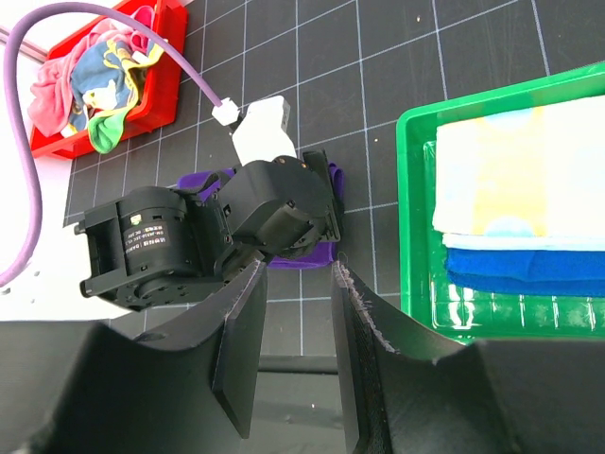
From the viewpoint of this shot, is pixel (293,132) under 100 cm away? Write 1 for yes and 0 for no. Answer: 1
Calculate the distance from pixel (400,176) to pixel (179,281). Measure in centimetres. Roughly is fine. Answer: My estimate is 25 cm.
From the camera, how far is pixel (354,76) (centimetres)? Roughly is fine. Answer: That's 52 cm.
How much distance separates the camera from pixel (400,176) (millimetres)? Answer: Roughly 389 mm.
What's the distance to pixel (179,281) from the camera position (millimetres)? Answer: Pixel (179,281) sits about 253 mm away.
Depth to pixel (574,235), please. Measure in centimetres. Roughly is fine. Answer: Estimated at 32 cm.
